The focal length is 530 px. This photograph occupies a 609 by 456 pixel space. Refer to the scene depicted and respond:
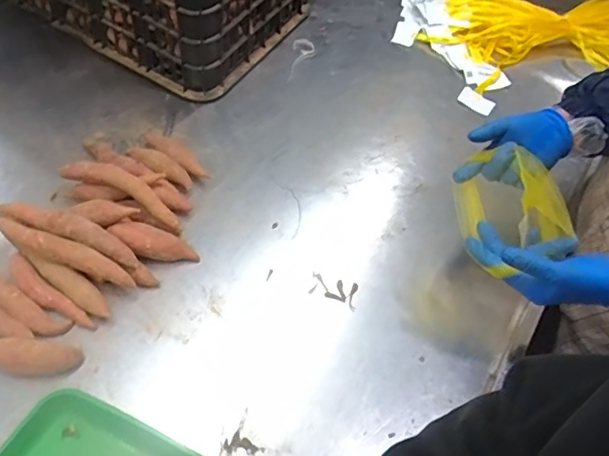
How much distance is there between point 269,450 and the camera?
0.59 metres

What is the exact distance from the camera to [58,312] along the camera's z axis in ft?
2.11

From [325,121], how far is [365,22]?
28.7 centimetres

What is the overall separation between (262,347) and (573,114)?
50.0cm

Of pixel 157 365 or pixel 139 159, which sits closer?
pixel 157 365

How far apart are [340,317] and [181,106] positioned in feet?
1.46

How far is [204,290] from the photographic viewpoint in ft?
2.27

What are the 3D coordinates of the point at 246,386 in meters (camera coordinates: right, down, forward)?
(-0.069, 0.188, 0.625)

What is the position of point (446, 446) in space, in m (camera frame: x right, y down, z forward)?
(0.093, 0.143, 0.349)

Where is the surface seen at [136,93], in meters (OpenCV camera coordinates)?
(-0.282, -0.225, 0.884)

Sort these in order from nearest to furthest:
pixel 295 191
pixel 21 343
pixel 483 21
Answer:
pixel 21 343 < pixel 295 191 < pixel 483 21

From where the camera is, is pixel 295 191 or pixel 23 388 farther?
pixel 295 191

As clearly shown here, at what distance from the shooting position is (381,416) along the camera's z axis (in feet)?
2.04

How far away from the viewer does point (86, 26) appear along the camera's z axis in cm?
91.5

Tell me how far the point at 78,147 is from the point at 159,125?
128 mm

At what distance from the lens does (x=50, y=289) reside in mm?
650

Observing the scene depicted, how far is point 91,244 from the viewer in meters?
0.65

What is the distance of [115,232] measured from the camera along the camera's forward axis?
2.220 ft

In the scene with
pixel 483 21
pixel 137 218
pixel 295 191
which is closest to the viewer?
pixel 137 218

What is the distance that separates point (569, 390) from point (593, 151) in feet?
1.55

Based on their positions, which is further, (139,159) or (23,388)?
(139,159)

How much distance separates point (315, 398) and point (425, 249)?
0.875ft

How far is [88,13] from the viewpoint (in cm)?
88.8
